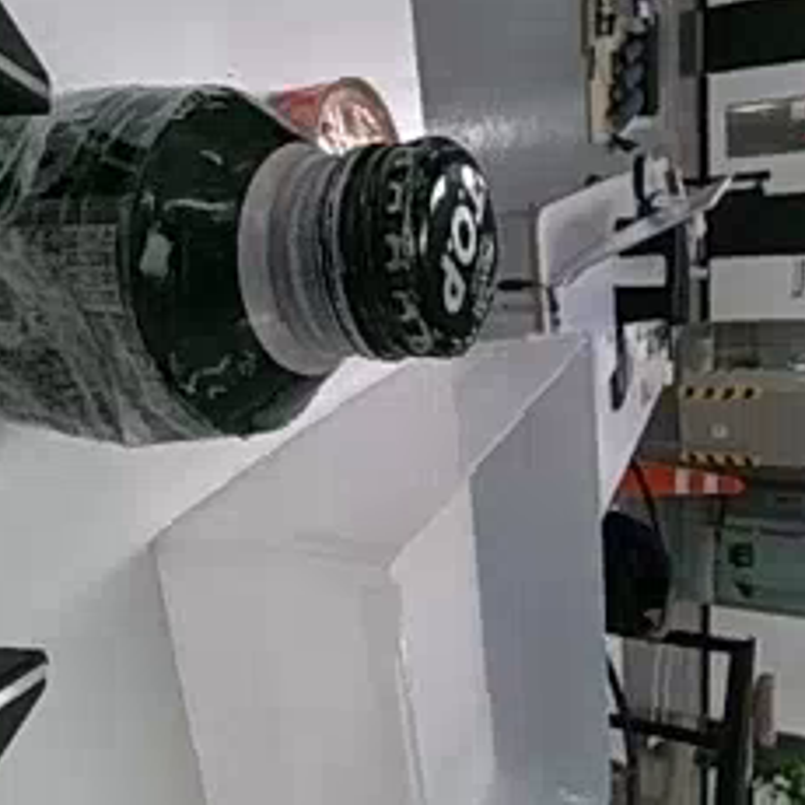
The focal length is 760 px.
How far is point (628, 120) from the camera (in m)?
4.876
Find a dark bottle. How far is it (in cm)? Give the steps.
Position in the image: (71, 264)
Endpoints: (156, 87), (183, 440)
Size in the image = √((183 - 156)² + (440 - 87)²) = 354 px
Physical size ≈ 6.4 cm
Depth = focal length × physical size / size in the image = 760 × 6.4 / 354 = 13.7 cm
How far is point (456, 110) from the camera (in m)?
3.129
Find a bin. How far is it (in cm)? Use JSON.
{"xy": [281, 579], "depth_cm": 21.9}
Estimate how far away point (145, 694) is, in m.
0.244
